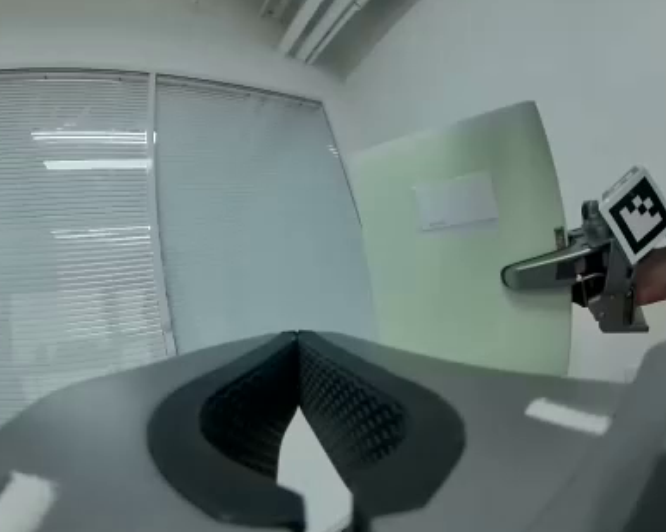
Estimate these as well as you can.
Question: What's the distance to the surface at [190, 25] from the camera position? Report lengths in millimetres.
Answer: The depth of the surface at [190, 25] is 1088 mm.

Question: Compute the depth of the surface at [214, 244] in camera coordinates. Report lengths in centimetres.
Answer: Relative to the camera, the surface at [214, 244] sits at a depth of 101.6 cm.

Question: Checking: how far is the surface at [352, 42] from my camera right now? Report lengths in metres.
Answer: Measured from the camera, the surface at [352, 42] is 1.768 m away.

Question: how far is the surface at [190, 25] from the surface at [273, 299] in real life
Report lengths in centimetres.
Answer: The distance separating the surface at [273, 299] and the surface at [190, 25] is roughly 182.5 cm.

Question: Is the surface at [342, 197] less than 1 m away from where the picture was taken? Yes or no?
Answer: No

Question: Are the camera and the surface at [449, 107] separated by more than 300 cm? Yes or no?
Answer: No

